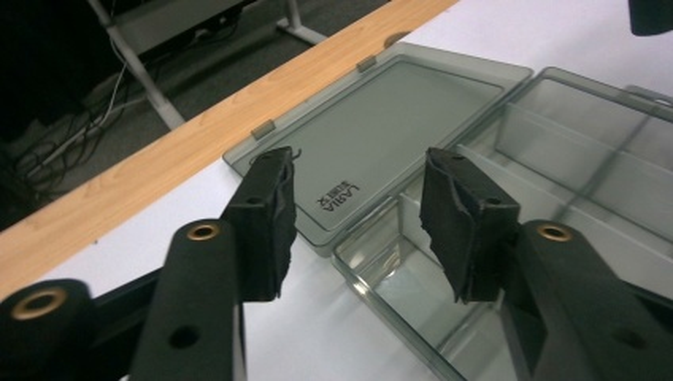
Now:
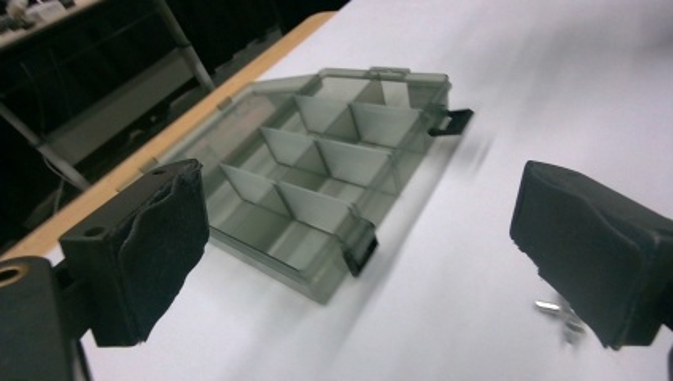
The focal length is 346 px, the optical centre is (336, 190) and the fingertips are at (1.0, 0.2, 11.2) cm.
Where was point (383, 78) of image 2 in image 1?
[658, 115]
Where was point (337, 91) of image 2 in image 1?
[566, 110]
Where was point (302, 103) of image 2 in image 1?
[512, 116]
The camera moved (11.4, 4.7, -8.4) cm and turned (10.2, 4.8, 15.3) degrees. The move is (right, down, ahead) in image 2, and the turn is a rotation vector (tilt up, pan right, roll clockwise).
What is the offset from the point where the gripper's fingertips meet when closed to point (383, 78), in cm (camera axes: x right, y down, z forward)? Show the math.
Same point in image 1: (658, 115)
Lens distortion: small
Corrected for the turn = (658, 115) rotated by (-10.2, -4.8, -15.3) degrees = (577, 110)
Parallax in x = 577 - 383 = 194 px
Pixels from centre = 577 - 336 = 241 px
Depth = (focal length × move right - pixels from centre × move ahead) / parallax = (346 × 11.4 - 241 × (-8.4)) / 194 = (3944.4 - (-2024.4)) / 194 = 5968.8 / 194 = 30.8 cm
Right of the camera = (x - centre x) × depth / focal length = (383 - 336) × 30.8 / 346 = 4.2 cm
Down from the camera = (y - centre y) × depth / focal length = (78 - 190) × 30.8 / 346 = -10.0 cm
From the fingertips = (right, down, depth) - fingertips = (4.2, -10.0, 30.8) - (1.0, 0.2, 11.2) = (3.2, -10.2, 19.6) cm
Between the fingers? no
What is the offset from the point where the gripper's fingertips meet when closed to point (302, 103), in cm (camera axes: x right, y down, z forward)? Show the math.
Same point in image 1: (512, 116)
Lens distortion: small
Corrected for the turn = (512, 116) rotated by (-10.2, -4.8, -15.3) degrees = (457, 143)
Parallax in x = 457 - 302 = 155 px
Pixels from centre = 457 - 336 = 121 px
Depth = (focal length × move right - pixels from centre × move ahead) / parallax = (346 × 11.4 - 121 × (-8.4)) / 155 = (3944.4 - (-1016.4)) / 155 = 4960.8 / 155 = 32.0 cm
Right of the camera = (x - centre x) × depth / focal length = (302 - 336) × 32.0 / 346 = -3.1 cm
Down from the camera = (y - centre y) × depth / focal length = (103 - 190) × 32.0 / 346 = -8.0 cm
From the fingertips = (right, down, depth) - fingertips = (-3.1, -8.0, 32.0) - (1.0, 0.2, 11.2) = (-4.1, -8.2, 20.8) cm
Between the fingers? no
